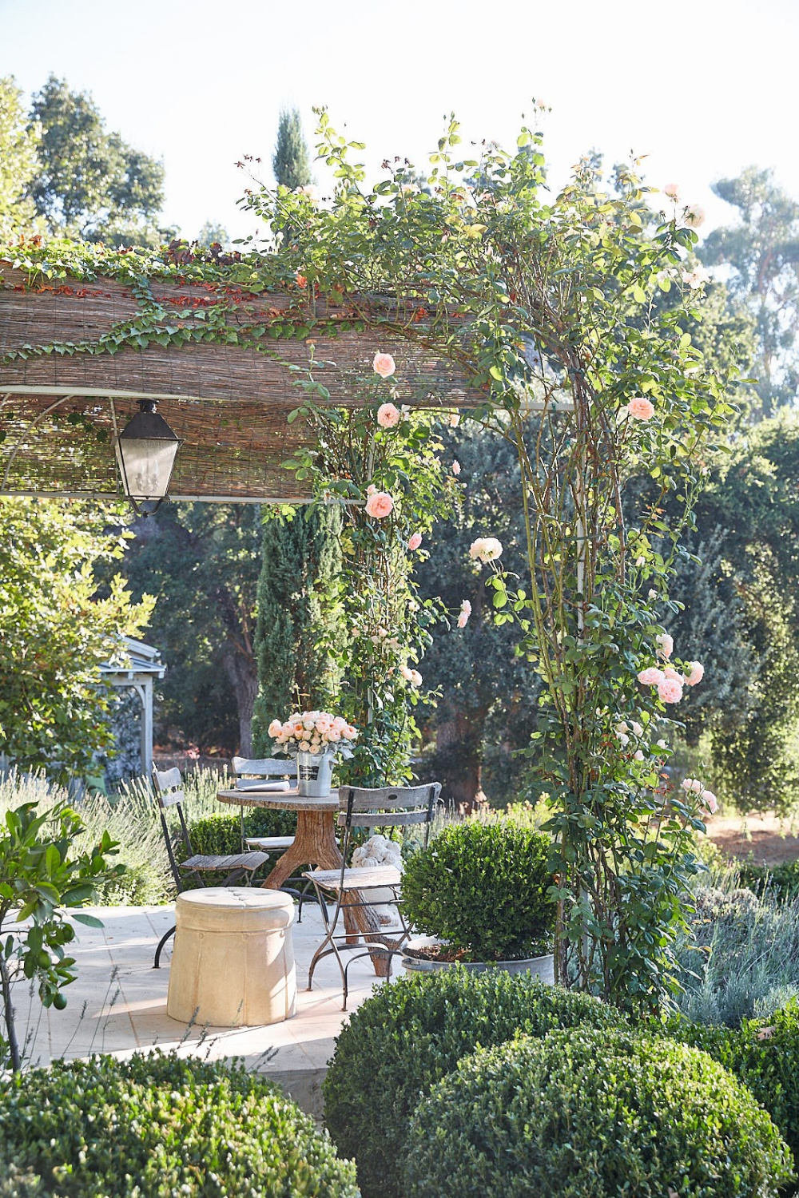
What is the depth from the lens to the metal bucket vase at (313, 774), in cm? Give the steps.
Opposite edges: (315, 754), (315, 797)
Physical size across the view ≈ 23.1 cm
Size in pixels = 797 - 754 = 43 px
Focal length ≈ 1010 px
Depth = focal length * physical size / size in pixels = 1010 * 23.1 / 43 = 542.6 cm
